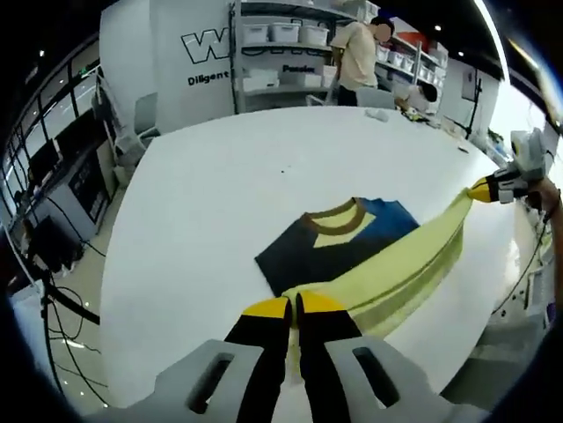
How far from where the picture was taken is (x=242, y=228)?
339 mm

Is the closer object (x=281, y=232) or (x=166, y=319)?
(x=166, y=319)

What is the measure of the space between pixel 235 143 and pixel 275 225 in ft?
1.28

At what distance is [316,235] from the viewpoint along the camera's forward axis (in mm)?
323

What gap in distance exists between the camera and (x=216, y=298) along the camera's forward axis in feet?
0.80

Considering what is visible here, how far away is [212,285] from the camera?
0.849ft

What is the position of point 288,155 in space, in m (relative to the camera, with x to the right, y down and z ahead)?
(0.009, -0.162, 0.526)

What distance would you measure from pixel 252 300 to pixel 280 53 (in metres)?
2.81

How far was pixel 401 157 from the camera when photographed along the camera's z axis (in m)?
0.56

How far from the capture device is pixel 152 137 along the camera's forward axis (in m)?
1.35

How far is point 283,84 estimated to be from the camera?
6.822 feet

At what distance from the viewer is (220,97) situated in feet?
6.58

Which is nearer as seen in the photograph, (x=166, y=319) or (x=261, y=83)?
(x=166, y=319)

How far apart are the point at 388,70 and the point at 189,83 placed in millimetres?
3519

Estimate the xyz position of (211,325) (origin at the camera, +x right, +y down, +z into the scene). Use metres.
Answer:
(-0.105, 0.161, 0.214)

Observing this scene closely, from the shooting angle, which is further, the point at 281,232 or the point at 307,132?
the point at 307,132

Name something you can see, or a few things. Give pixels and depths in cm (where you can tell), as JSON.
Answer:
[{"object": "white tabletop", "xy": [193, 203], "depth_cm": 38.7}, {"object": "garment", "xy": [353, 247], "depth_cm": 30.2}, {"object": "white pillar", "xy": [189, 61]}, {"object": "person", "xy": [356, 58], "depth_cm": 104.8}]

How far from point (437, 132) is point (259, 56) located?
2250 mm
